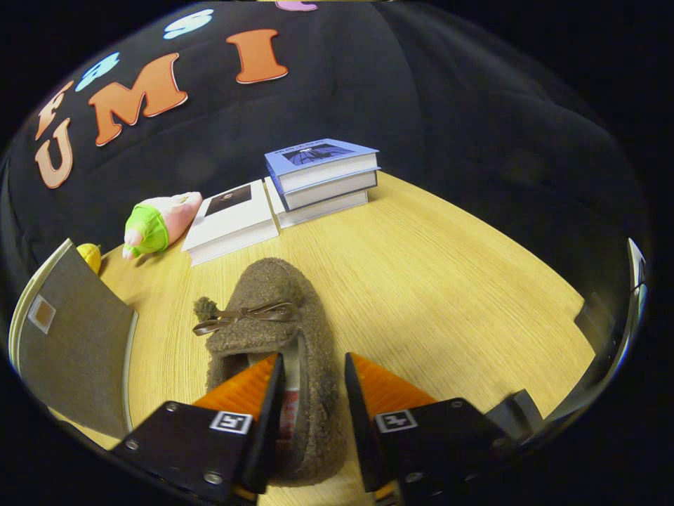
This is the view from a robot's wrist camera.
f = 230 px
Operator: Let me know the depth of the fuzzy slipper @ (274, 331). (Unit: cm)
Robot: Roughly 13.3 cm from the viewpoint.
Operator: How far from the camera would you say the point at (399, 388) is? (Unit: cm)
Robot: Roughly 9.1 cm from the viewpoint.
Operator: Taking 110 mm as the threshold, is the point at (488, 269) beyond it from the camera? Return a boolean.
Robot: true
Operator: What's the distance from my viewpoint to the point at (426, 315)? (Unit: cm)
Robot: Looks like 20.0 cm.
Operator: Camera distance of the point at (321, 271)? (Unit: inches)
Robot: I'd estimate 10.8 in.
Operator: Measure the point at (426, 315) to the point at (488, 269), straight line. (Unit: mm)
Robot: I'd say 114 mm.
